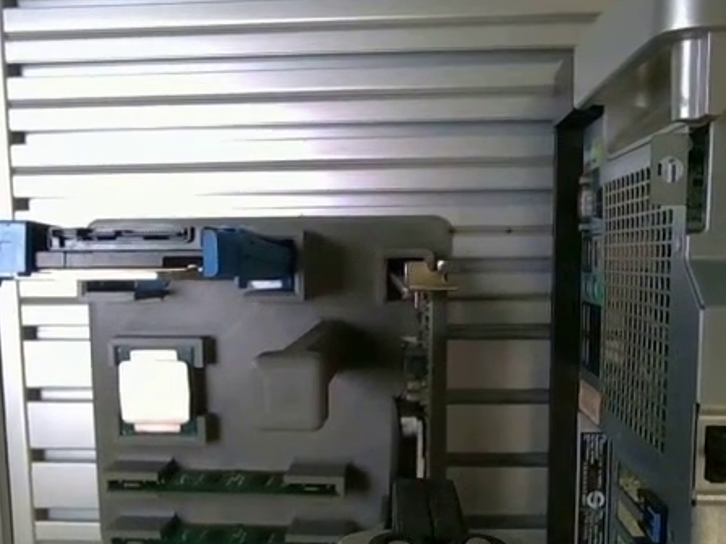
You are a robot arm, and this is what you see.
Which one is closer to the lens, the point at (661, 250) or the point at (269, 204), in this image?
point at (661, 250)
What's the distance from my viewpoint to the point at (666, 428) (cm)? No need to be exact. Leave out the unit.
23
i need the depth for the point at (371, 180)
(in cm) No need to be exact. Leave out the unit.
38
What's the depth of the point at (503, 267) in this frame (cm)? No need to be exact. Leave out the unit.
38
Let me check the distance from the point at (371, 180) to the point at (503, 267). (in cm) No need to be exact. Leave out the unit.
9
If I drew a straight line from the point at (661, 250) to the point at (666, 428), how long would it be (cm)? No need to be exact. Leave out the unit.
7
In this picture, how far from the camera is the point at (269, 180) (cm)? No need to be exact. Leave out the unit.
39
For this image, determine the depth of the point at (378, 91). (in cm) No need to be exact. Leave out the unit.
38
